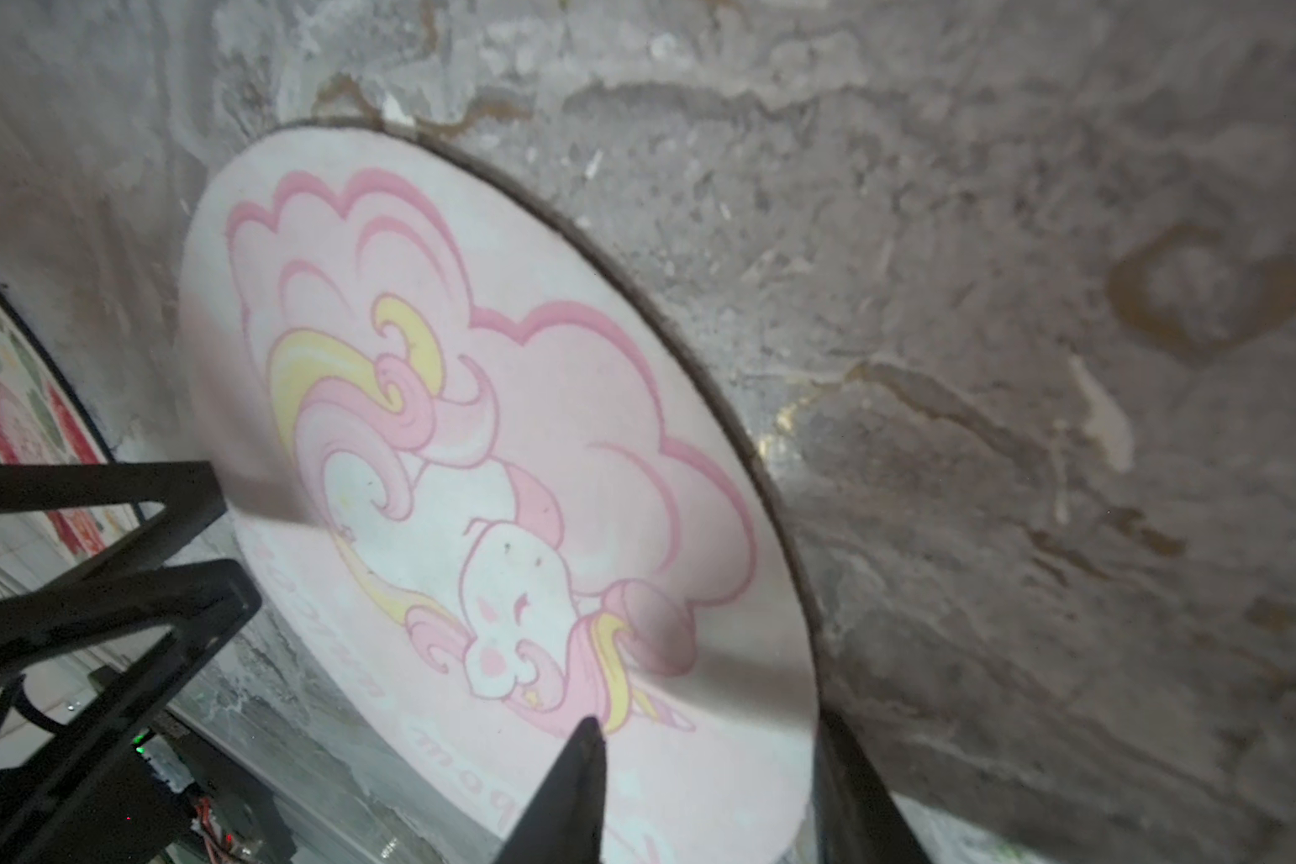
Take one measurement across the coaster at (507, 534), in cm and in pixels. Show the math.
Real size ≈ 16.8 cm
Opposite edges: (225, 168), (778, 856)
Apparent size = √((778 − 225)² + (856 − 168)²) = 883 px
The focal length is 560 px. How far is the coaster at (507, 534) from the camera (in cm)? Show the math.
Depth = focal length × real size ÷ apparent size = 560 × 16.8 ÷ 883 = 10.7 cm
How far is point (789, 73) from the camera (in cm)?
6.1
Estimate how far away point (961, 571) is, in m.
0.074
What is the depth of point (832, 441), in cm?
7.5
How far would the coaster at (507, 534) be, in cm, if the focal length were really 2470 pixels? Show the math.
Depth = focal length × real size ÷ apparent size = 2470 × 16.8 ÷ 883 = 47.0 cm
